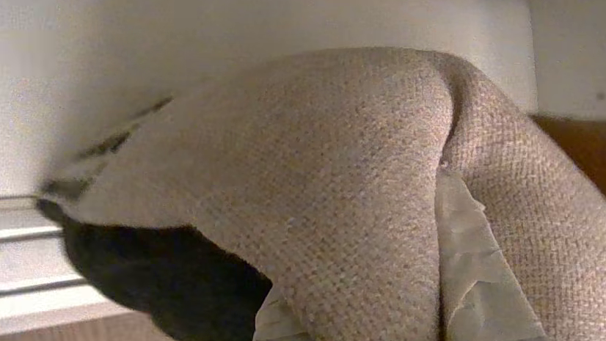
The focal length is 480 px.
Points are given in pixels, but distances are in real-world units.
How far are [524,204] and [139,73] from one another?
264 millimetres

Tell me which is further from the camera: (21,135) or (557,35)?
(557,35)

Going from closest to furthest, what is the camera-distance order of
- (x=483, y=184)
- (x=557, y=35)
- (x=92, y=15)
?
1. (x=483, y=184)
2. (x=92, y=15)
3. (x=557, y=35)

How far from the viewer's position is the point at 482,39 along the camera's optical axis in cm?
59.4

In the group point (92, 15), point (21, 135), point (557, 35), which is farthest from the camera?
point (557, 35)

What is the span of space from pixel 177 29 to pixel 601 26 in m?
0.48

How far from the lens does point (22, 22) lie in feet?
1.21

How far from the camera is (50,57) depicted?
1.140ft

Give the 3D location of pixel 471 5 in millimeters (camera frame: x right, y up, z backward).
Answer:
(199, 195, -564)

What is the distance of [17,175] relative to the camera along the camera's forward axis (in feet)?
1.28

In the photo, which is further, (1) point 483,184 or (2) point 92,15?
(2) point 92,15

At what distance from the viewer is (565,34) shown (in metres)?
0.58

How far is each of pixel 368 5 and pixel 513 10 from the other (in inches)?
13.63

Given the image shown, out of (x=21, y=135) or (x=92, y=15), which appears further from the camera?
(x=21, y=135)

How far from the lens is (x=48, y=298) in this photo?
391 mm

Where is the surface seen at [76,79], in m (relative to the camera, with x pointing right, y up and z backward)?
(-0.150, 0.059, -0.332)

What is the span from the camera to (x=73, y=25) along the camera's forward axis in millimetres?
332

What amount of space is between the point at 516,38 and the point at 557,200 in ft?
1.93

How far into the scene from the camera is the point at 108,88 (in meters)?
0.32

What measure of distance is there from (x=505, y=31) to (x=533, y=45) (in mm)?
45

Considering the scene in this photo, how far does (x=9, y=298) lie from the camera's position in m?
0.38

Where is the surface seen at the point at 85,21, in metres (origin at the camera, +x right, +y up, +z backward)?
(-0.140, 0.095, -0.325)

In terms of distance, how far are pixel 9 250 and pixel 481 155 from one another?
1.262ft
